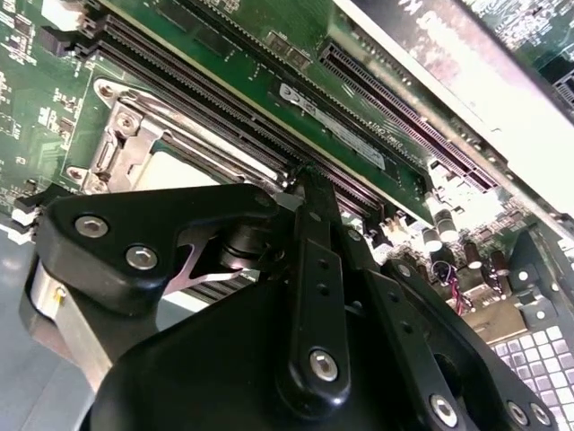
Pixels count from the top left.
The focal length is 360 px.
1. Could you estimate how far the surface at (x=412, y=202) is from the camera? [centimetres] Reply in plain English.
Measured from the camera, the surface at (x=412, y=202) is 13.3 centimetres away.
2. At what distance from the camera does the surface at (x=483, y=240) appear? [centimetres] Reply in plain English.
The surface at (x=483, y=240) lies at roughly 18.0 centimetres from the camera.
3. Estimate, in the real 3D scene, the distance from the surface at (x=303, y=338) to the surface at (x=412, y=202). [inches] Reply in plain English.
The actual distance between the surface at (x=303, y=338) and the surface at (x=412, y=202) is close to 3.3 inches.
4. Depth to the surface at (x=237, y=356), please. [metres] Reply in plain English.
The camera sees the surface at (x=237, y=356) at a depth of 0.067 metres.
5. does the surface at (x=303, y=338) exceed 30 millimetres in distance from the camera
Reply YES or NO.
YES
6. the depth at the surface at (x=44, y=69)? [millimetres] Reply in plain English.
The surface at (x=44, y=69) has a depth from the camera of 139 millimetres.
